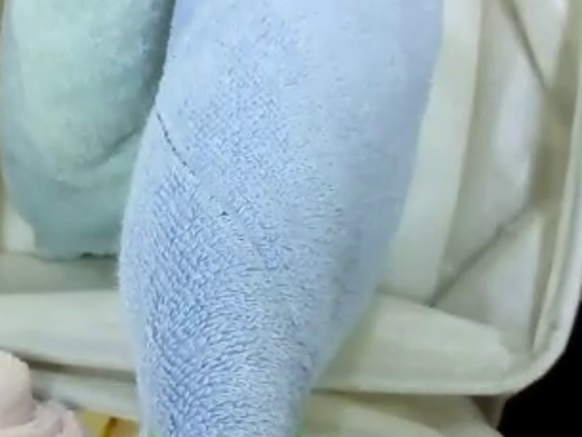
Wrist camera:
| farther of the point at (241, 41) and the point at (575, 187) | the point at (575, 187) |
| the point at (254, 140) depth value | 12.7 centimeters |
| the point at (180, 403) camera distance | 11.0 centimeters |
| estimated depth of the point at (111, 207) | 30.1 centimeters |
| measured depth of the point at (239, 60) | 13.3 centimeters |
